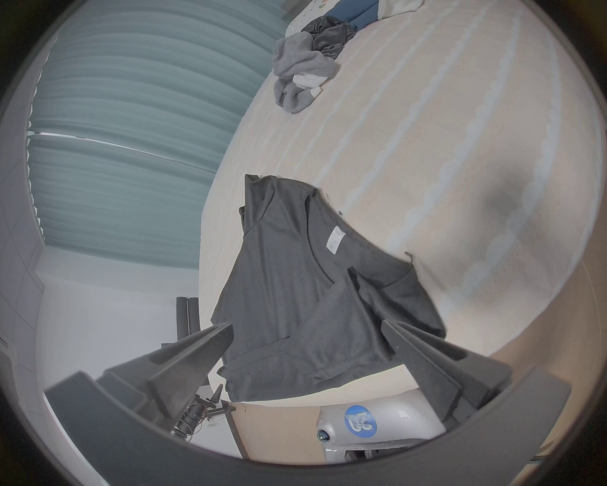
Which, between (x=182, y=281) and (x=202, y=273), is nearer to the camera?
(x=202, y=273)

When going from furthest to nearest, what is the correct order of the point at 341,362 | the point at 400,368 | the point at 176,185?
the point at 176,185
the point at 341,362
the point at 400,368

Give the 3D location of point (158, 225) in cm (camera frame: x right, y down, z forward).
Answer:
(-171.2, -21.6, 154.5)

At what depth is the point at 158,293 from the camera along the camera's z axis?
176.9cm

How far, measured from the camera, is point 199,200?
156.5 cm

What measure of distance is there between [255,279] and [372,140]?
1.073ft

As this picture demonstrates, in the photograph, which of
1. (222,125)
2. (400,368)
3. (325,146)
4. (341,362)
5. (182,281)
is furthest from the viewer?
(182,281)

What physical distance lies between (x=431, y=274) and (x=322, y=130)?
0.28m

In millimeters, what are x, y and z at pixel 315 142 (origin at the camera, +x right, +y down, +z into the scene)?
(23, -183, 269)

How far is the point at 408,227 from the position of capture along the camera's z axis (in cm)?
14.4

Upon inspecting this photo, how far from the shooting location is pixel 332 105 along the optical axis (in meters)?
0.25

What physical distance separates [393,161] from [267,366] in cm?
37.7

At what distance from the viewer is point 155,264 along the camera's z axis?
1882 millimetres

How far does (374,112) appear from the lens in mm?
183

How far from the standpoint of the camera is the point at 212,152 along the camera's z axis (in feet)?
4.13

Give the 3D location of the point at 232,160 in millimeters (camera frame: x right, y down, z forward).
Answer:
(-386, -449, 791)

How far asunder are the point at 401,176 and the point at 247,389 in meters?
0.52

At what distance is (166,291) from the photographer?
1.86 metres

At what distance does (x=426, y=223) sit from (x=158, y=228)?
2360mm

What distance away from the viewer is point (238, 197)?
1.764 ft

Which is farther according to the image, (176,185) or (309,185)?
(176,185)

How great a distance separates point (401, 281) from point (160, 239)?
2.46 meters
